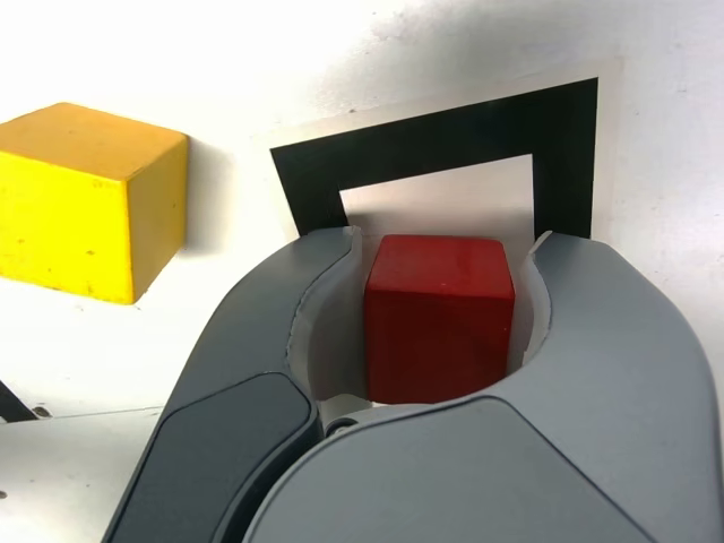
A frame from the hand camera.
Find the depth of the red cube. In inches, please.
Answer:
about 4.5 in
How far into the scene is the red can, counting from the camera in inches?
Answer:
I can't find the red can in this picture.
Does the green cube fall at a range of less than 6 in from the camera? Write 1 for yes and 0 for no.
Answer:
This photo doesn't show any green cube.
